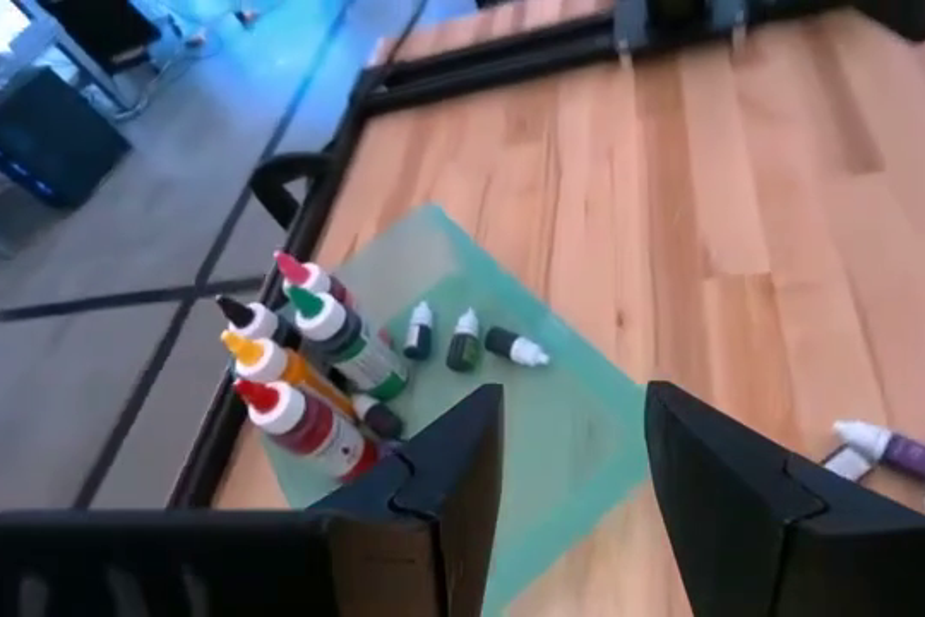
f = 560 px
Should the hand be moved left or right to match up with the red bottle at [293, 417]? My answer: left.
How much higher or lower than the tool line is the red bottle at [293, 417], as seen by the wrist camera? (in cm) Should be 10.5 cm down.
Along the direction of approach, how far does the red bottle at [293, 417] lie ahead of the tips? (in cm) It's 17.4 cm.
